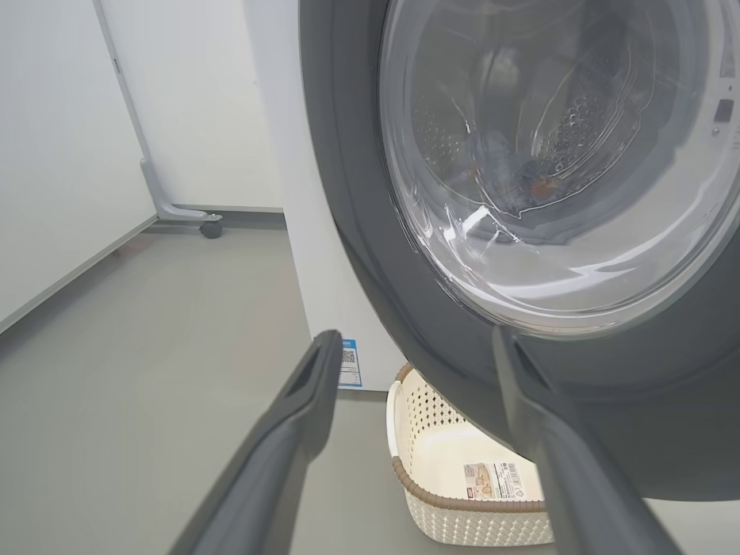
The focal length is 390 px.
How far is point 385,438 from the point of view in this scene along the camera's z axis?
607mm

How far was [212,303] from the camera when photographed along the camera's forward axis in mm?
916

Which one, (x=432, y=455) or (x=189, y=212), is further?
(x=189, y=212)

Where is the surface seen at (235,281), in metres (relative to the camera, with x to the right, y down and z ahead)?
(-0.315, 0.011, 0.973)

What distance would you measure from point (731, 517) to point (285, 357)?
0.713 metres

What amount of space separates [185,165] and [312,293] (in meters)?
0.722

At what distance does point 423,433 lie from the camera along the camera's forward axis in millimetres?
588

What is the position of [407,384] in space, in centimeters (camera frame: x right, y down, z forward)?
(5.2, 14.6, 53.2)

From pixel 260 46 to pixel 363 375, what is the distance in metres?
0.470

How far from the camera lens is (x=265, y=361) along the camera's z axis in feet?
2.488

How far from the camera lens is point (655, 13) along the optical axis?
0.322m

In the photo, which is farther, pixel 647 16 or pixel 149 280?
pixel 149 280

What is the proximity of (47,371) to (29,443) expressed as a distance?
16.6cm

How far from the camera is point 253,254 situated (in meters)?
1.072

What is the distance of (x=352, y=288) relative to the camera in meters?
0.546

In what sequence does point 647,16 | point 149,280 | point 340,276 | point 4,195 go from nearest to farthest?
point 647,16
point 340,276
point 4,195
point 149,280

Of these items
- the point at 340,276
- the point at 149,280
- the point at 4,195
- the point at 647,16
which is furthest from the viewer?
the point at 149,280

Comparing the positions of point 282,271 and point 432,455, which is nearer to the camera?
point 432,455

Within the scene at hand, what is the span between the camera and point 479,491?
20.29 inches

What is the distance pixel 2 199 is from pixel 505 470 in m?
0.925

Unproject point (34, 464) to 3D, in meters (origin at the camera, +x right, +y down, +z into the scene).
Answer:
(-0.489, 0.273, 0.606)

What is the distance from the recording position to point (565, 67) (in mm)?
386

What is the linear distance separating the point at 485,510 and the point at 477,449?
0.202m
